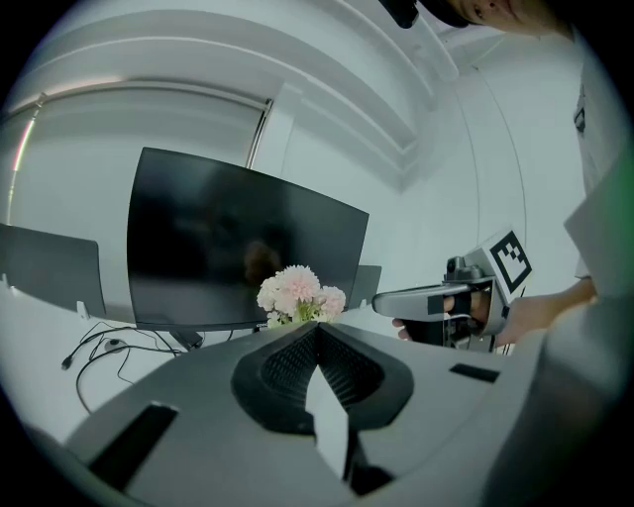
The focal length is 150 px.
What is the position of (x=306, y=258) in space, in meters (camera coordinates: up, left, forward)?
(-0.019, 0.027, 0.373)

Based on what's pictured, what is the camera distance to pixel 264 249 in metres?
0.307

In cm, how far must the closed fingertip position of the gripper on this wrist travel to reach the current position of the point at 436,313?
11.0

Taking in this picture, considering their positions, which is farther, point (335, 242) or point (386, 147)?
point (386, 147)

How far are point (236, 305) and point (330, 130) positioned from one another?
2.664 feet

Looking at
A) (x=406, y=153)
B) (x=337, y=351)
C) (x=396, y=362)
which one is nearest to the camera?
(x=396, y=362)

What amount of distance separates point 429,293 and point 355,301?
66.9cm

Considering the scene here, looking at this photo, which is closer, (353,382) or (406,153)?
(353,382)

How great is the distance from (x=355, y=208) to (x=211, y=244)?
1.260 feet

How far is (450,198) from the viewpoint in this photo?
2.441 ft

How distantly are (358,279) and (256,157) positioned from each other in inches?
27.25

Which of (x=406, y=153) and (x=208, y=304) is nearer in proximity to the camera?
(x=208, y=304)

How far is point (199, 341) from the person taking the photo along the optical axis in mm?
305

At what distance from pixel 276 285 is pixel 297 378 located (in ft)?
0.480

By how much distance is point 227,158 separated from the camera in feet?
1.771

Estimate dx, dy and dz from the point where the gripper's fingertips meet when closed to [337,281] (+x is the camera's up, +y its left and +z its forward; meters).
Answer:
(-0.041, -0.054, 0.345)

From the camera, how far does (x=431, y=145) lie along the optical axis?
798 mm

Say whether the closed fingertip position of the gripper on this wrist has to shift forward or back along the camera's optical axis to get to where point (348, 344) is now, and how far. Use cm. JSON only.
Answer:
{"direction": "back", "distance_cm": 4.1}

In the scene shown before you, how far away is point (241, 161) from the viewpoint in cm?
57.4

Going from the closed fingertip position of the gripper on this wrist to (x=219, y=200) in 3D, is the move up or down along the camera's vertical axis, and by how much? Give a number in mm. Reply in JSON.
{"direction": "up", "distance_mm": 147}

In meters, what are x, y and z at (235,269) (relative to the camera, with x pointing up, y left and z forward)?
(-0.037, 0.167, 0.281)

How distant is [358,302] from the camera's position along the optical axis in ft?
2.513

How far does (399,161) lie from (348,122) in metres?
0.539

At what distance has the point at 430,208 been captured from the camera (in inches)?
33.35

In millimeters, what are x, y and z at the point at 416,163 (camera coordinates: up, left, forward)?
(655, -738, 899)

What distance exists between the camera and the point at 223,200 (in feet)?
0.794

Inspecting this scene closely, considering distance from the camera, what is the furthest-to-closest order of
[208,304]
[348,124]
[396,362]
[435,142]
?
[435,142] > [348,124] > [208,304] > [396,362]
